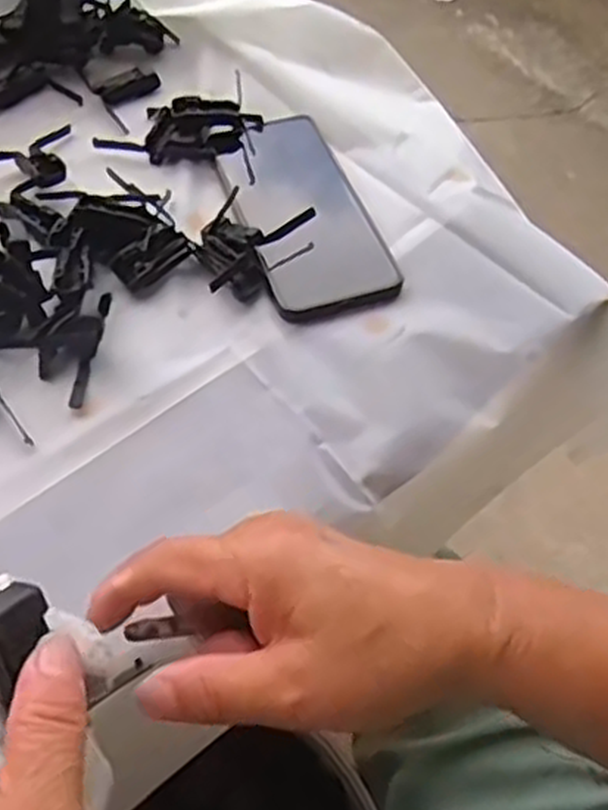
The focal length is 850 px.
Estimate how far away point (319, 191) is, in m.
0.526
